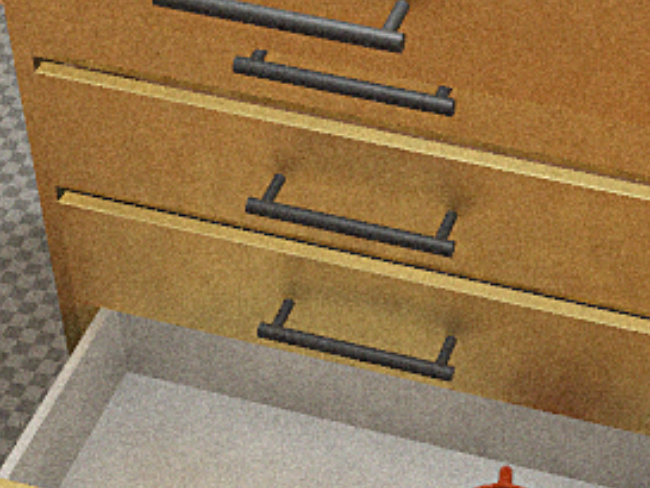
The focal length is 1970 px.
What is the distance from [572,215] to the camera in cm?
120.8

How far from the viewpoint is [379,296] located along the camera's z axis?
1319mm

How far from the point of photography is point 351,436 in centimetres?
147.7

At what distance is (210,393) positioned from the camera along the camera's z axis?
1.515 metres

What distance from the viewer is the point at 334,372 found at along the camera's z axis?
1450mm

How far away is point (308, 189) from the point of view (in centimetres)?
127.4

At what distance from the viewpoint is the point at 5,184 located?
5.656ft

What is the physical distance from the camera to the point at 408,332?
133.3 cm
